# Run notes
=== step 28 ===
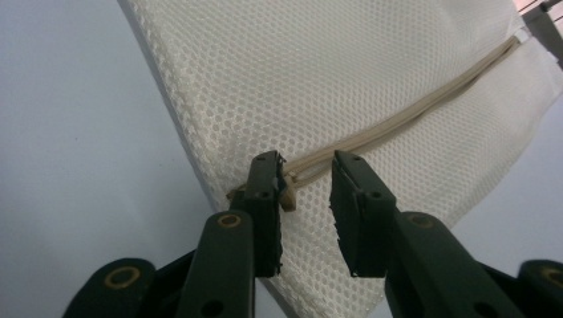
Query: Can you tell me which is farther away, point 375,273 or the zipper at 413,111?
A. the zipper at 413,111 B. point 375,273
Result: A
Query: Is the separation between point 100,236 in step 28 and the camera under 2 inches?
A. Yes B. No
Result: B
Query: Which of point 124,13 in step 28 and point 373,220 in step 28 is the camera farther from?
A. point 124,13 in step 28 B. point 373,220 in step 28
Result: A
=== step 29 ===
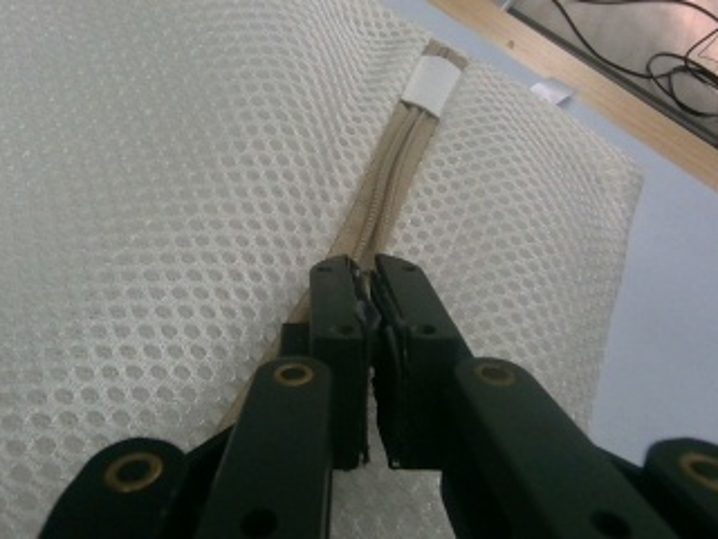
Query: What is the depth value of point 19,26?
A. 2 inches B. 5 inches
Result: B
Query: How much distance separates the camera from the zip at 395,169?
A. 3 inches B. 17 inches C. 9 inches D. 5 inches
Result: D
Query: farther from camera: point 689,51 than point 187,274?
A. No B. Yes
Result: B
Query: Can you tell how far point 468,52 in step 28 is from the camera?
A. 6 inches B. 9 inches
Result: B
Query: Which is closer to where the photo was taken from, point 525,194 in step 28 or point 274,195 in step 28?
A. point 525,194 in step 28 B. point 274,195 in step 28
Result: B
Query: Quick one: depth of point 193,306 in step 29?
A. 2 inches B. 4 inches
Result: B
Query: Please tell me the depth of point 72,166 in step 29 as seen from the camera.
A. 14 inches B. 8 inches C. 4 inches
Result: C
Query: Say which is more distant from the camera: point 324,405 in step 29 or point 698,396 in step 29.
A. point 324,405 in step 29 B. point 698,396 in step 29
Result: B
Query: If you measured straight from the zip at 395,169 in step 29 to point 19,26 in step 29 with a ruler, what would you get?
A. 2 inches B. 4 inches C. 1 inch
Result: B
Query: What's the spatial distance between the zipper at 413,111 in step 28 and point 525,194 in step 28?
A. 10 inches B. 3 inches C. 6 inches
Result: C
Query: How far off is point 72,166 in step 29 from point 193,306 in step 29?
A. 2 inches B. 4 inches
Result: A
